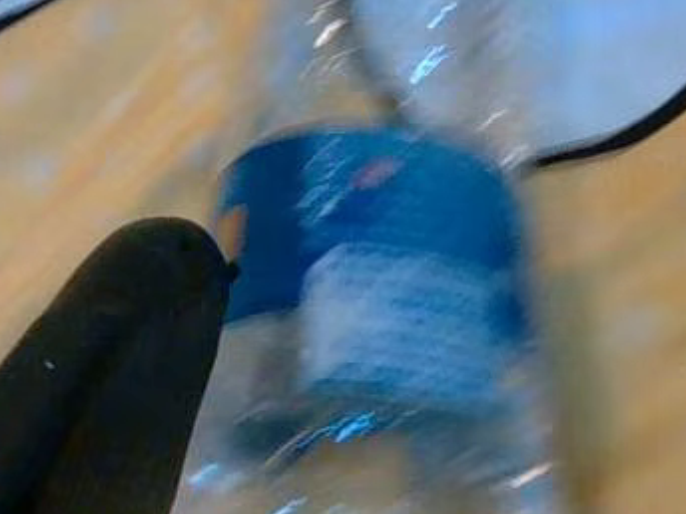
1. Estimate the distance from the camera to the bottle at pixel (383, 321). (Unit: centimeters) Tell me briefly.
About 12.0 cm.
2. Camera-to-surface at (343, 493) range, in centimeters? Tell me briefly.
Roughly 13.3 cm.
3. How long would a straight line from the bottle at pixel (383, 321) to the surface at (294, 347) be, in centimeters? Tell me briefly.
Just about 1.4 cm.
4. Let me know whether the surface at (294, 347) is farther from the camera than 5 cm. Reply YES or NO.
YES
5. What's the distance to the surface at (326, 309) from the camera position, in centimeters? Tell me briefly.
About 12.1 cm.
6. Roughly how far is the surface at (343, 493) from the surface at (513, 257) in the actual scene, in centimeters? Tell me briefly.
Roughly 4.7 cm.
